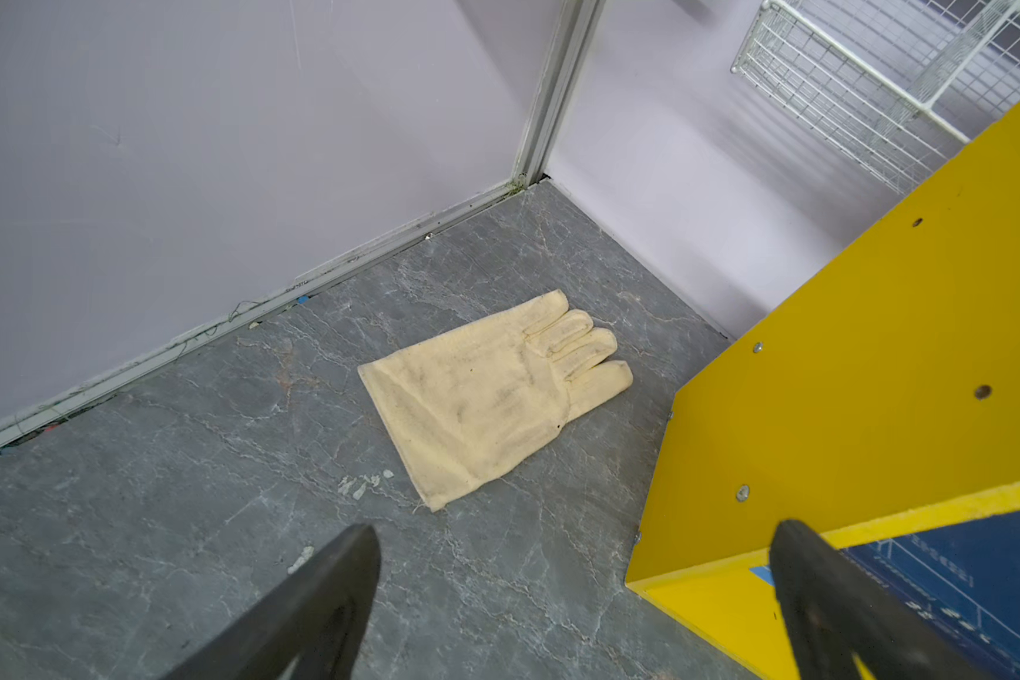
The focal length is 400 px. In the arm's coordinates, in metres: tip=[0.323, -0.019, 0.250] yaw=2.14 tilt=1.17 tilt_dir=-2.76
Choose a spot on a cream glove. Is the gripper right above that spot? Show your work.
Cream glove: at (478, 394)
Going straight down, the gripper lands at: (423, 622)
Gap right in the picture: about 0.016 m
Gap up in the picture: about 0.158 m
Picture right, in the arm's axes = (cos(yaw), sin(yaw)) = (cos(2.14), sin(2.14)) = (-0.539, 0.842)
Picture up, in the arm's axes = (-sin(yaw), cos(yaw)) = (-0.842, -0.539)
Move = gap right * picture right + gap up * picture up = 0.016 * (-0.539, 0.842) + 0.158 * (-0.842, -0.539) = (-0.142, -0.072) m
Goal = tip + move = (0.323, -0.019) + (-0.142, -0.072) = (0.181, -0.091) m
Distance to move = sqrt((-0.142)^2 + (-0.072)^2) = 0.159 m
Lined up (within 0.02 m)? 0.159 >= 0.02, so no
